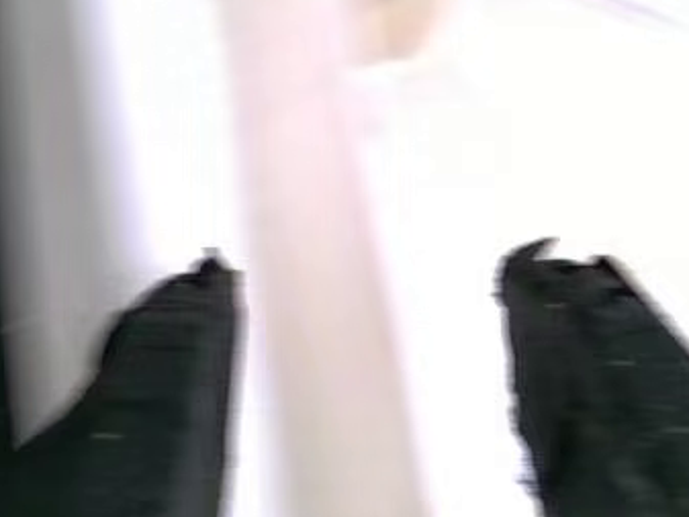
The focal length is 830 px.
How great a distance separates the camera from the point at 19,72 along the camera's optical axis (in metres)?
0.13

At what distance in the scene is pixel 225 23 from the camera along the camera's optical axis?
159mm

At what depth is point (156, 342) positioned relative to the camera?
0.08 m

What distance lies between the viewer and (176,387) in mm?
74

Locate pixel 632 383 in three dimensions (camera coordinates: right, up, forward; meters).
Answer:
(0.025, -0.011, 0.073)

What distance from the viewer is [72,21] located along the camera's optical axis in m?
0.13

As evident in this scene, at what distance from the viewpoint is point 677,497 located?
2.52 inches

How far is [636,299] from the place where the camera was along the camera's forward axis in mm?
85

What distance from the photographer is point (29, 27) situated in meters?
0.13

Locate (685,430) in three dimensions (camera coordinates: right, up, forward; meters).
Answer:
(0.027, -0.014, 0.068)

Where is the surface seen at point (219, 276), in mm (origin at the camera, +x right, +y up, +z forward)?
(-15, -2, 101)

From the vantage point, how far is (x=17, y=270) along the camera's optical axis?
0.13 m
